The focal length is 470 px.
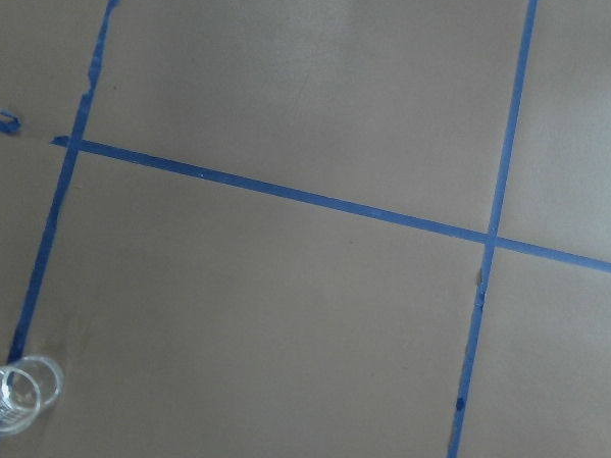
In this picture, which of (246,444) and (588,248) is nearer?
(246,444)

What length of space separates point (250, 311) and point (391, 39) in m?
0.298

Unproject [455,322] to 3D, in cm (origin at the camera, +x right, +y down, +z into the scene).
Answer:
(14.6, 9.1, 45.8)

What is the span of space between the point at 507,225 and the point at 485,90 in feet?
0.459

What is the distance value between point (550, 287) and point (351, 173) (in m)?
0.233

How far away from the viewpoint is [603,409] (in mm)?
475

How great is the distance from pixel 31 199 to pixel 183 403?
0.725ft

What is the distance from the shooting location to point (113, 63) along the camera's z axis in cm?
42.7

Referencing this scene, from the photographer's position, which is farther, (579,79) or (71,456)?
(579,79)

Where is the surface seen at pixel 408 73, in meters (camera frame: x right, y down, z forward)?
(0.102, -0.154, 0.466)

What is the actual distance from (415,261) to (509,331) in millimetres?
118

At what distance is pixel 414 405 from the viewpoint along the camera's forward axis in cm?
44.7

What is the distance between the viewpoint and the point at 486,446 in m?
0.455

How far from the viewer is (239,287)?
0.430 m

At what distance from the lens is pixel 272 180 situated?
0.441 metres

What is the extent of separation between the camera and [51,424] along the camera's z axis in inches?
15.77

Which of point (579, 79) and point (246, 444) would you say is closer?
point (246, 444)

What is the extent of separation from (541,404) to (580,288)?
0.408 ft

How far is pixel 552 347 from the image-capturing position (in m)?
0.471

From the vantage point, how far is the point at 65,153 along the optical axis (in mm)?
416

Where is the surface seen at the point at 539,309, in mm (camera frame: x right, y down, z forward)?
(235, 81, 471)
